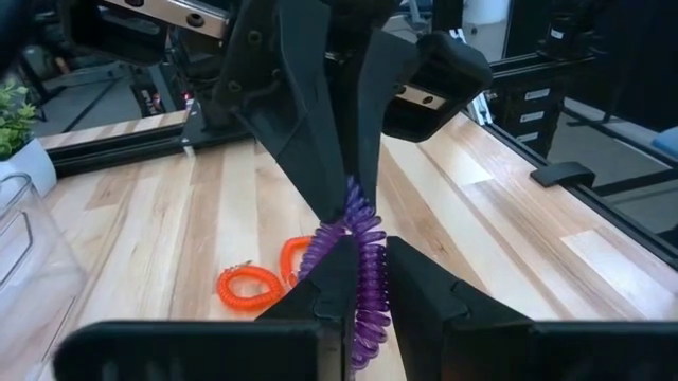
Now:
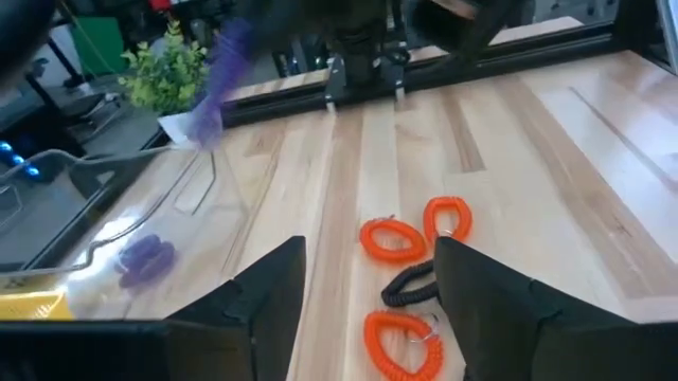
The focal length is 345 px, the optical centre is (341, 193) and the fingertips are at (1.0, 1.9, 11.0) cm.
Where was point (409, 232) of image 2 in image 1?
[266, 276]
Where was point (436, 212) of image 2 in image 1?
[293, 253]
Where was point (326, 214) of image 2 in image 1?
[182, 268]
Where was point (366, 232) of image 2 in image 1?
[223, 282]
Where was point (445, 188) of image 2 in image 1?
[301, 228]
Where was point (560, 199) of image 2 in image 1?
[398, 228]
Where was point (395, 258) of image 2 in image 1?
[253, 305]
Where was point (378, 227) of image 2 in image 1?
[236, 275]
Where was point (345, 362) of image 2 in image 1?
out of view
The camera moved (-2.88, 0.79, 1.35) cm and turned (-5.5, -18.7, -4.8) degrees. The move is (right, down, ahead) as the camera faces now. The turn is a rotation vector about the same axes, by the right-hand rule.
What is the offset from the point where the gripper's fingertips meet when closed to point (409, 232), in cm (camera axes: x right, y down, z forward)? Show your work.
Same point in image 1: (266, 276)
Lens distortion: small
With the camera's turn undone = (266, 276) rotated by (5.5, 18.7, 4.8) degrees = (375, 239)
Shift in x = 375 − 409 = -34 px
Pixels from centre = 375 − 341 = 34 px
Depth = (focal length × move right − pixels from centre × move ahead) ÷ shift = (345 × (-2.88) − 34 × 1.35) ÷ (-34) = (-993.6 − 45.9) ÷ (-34) = -1039.5 ÷ (-34) = 30.6 cm
Right of the camera = (x − centre x) × depth ÷ focal length = (409 − 341) × 30.6 ÷ 345 = 6.0 cm
Down from the camera = (y − centre y) × depth ÷ focal length = (232 − 193) × 30.6 ÷ 345 = 3.5 cm
From the fingertips = (right, down, depth) − fingertips = (6.0, 3.5, 30.6) − (1.0, 1.9, 11.0) = (5.0, 1.6, 19.6) cm
Would closing now pinch that exact spot? no
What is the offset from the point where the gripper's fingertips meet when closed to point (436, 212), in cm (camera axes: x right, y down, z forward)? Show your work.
Same point in image 1: (293, 253)
Lens distortion: small
With the camera's turn undone = (293, 253) rotated by (5.5, 18.7, 4.8) degrees = (403, 220)
Shift in x = 403 − 436 = -33 px
Pixels from centre = 403 − 341 = 62 px
Depth = (focal length × move right − pixels from centre × move ahead) ÷ shift = (345 × (-2.88) − 62 × 1.35) ÷ (-33) = (-993.6 − 83.7) ÷ (-33) = -1077.3 ÷ (-33) = 32.6 cm
Right of the camera = (x − centre x) × depth ÷ focal length = (436 − 341) × 32.6 ÷ 345 = 9.0 cm
Down from the camera = (y − centre y) × depth ÷ focal length = (212 − 193) × 32.6 ÷ 345 = 1.8 cm
From the fingertips = (right, down, depth) − fingertips = (9.0, 1.8, 32.6) − (1.0, 1.9, 11.0) = (8.0, -0.1, 21.6) cm
Would closing now pinch that exact spot? no
